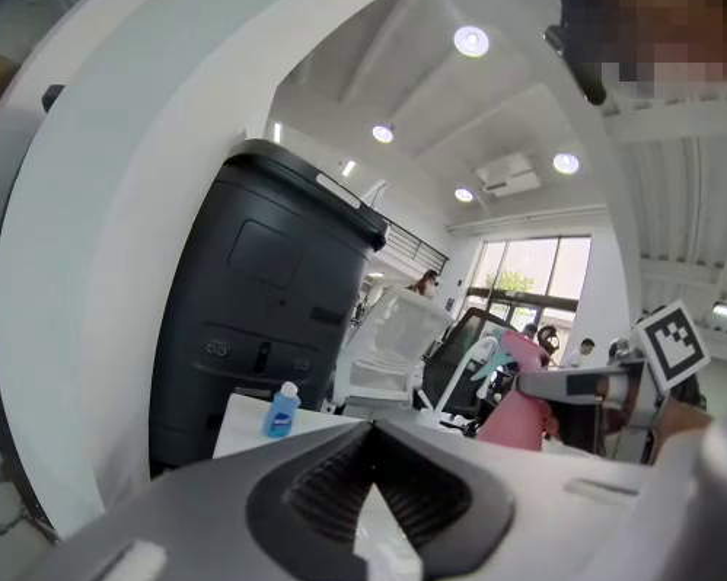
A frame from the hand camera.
Query: Which is farther out, point (305, 280) or the bottle @ (513, 412)?
Result: point (305, 280)
Query: Depth to point (557, 414), please. In m, please. Just the number.
Result: 0.17
Query: Along the viewing direction, how far away is point (373, 191)? In m, please. Just the number.
Result: 6.02
Query: Estimate how far from the lens point (309, 291) is. In m, please. Just the number.
Result: 0.58
Query: Which has the larger depth value, point (535, 220) or point (448, 270)?
Result: point (448, 270)
Query: How far does point (434, 139) lie from the point of view of this shot? In m, please. Just the number.
Result: 4.60
Query: how far is it point (373, 191) to the bottle @ (513, 412)
In m, please. Just the number.
Result: 6.54
